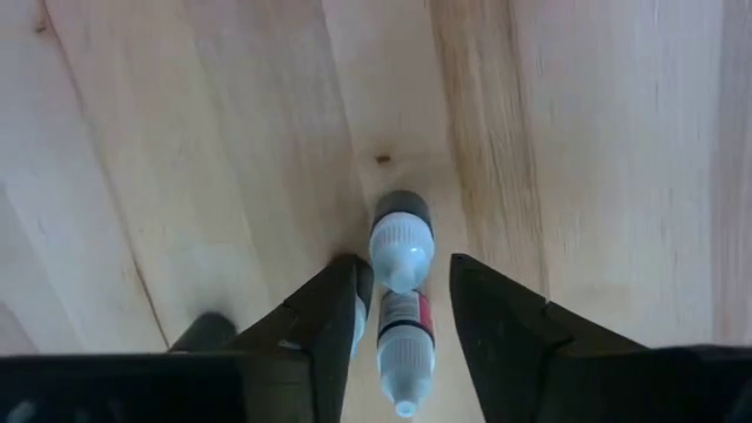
**Question:** how do i move the hand so it points straight at the small bottle at pixel (x=405, y=323), left/right and up/down
A rough figure will do.
**Answer:** 0.00 metres to the left and 0.02 metres down

